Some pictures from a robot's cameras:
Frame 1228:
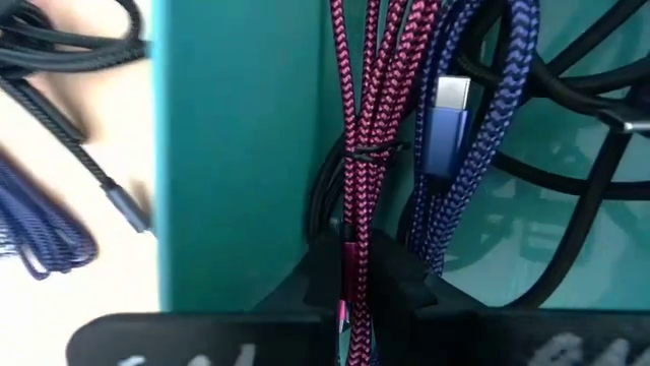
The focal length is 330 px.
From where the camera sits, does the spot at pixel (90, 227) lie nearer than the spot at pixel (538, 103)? No.
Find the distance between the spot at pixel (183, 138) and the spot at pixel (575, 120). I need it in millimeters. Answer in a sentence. The spot at pixel (575, 120) lies at a distance from the spot at pixel (183, 138) of about 116 millimetres.
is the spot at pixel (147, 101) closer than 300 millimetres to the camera Yes.
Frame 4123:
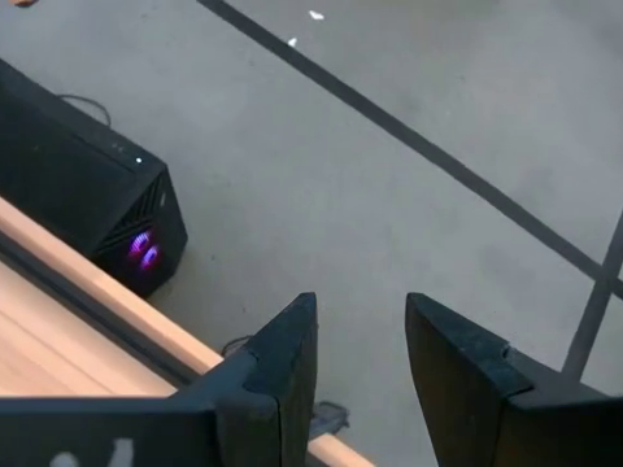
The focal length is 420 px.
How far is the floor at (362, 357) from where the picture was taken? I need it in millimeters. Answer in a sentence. The range from the camera to the floor at (362, 357) is 1247 millimetres.
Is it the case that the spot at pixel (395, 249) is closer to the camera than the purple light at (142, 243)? No.
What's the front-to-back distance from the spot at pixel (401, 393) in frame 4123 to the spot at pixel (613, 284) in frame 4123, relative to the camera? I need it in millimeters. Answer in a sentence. Relative to the spot at pixel (401, 393) in frame 4123, the spot at pixel (613, 284) in frame 4123 is further back by 243 millimetres.
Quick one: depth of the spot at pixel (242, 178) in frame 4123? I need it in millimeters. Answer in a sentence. The spot at pixel (242, 178) in frame 4123 appears at a camera distance of 1366 millimetres.
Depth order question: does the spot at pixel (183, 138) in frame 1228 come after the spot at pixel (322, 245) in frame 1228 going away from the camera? No.
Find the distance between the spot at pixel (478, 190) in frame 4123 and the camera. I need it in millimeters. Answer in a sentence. The spot at pixel (478, 190) in frame 4123 is at a depth of 1507 millimetres.
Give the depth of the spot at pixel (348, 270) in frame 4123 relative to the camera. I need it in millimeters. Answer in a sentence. In camera coordinates, the spot at pixel (348, 270) in frame 4123 has a depth of 1327 millimetres.
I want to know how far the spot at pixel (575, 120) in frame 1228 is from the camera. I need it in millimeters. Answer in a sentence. The spot at pixel (575, 120) in frame 1228 is at a depth of 104 millimetres.
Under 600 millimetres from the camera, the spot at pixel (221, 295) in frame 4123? No.
